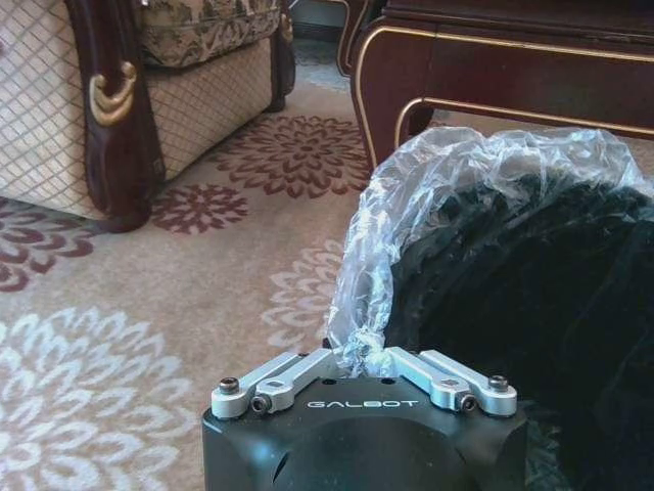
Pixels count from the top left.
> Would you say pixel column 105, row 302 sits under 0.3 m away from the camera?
no
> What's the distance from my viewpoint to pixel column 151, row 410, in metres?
0.533 m
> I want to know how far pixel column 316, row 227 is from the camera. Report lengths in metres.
0.901 m
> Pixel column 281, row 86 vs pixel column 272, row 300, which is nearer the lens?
pixel column 272, row 300
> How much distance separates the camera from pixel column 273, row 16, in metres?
1.101 m
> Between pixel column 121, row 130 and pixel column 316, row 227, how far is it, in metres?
0.424 m
